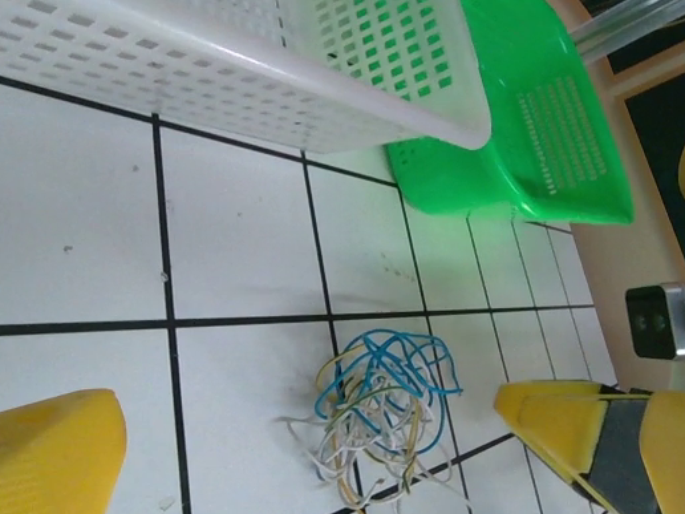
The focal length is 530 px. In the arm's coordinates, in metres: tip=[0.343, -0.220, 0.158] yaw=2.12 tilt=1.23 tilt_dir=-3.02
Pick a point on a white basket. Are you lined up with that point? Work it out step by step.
White basket: at (197, 36)
Spot straight below the gripper: (42, 481)
Error right in the picture ≈ -0.035 m (measured in the arm's xy plane; from this camera angle, the point appears right of the landing spot)
Error up in the picture ≈ 0.106 m
Picture right, in the arm's axes = (cos(yaw), sin(yaw)) = (cos(2.12), sin(2.12)) = (-0.522, 0.853)
Picture up, in the arm's axes = (-sin(yaw), cos(yaw)) = (-0.853, -0.522)
Move = error right × picture right + error up × picture up = -0.035 × (-0.522, 0.853) + 0.106 × (-0.853, -0.522) = (-0.072, -0.085) m
Target = tip + move = (0.343, -0.220) + (-0.072, -0.085) = (0.271, -0.305) m
Length of the move = √((-0.072)² + (-0.085)²) = 0.111 m
Lined up (within 0.02 m)? 0.111 ≥ 0.02, so no
